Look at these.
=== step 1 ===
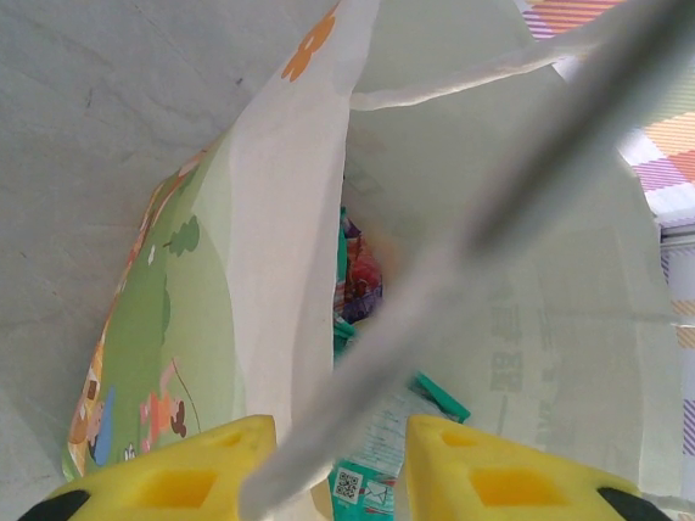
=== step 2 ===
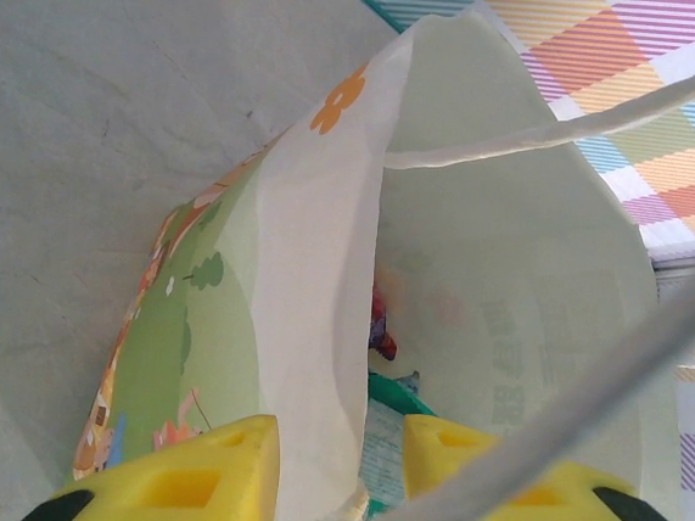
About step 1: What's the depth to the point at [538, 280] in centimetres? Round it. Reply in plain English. Maybe 23 centimetres.
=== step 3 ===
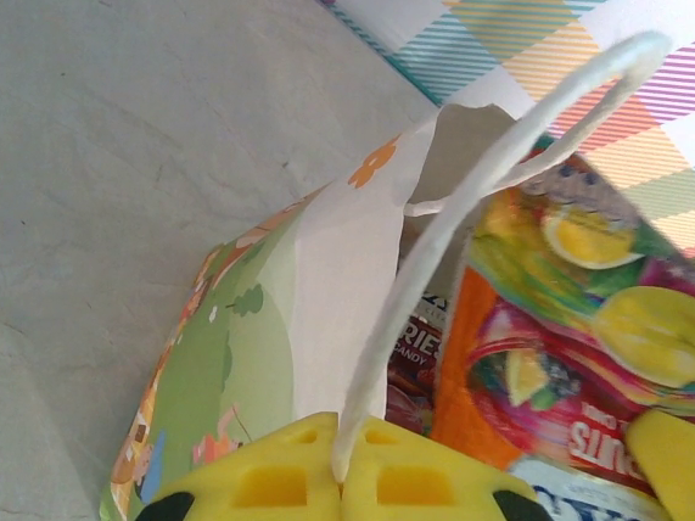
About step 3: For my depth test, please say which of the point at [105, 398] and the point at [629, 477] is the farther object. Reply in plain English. The point at [105, 398] is further away.
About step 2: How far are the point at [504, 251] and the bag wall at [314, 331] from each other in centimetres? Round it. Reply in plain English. Somewhere around 17 centimetres.
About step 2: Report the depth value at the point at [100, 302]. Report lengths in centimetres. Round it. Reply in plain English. Estimated at 30 centimetres.
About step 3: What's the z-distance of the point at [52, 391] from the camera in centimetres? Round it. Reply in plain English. Maybe 29 centimetres.
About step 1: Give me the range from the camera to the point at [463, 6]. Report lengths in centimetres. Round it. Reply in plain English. The point at [463, 6] sits about 14 centimetres away.
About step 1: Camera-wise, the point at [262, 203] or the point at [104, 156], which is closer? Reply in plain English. The point at [262, 203] is in front.
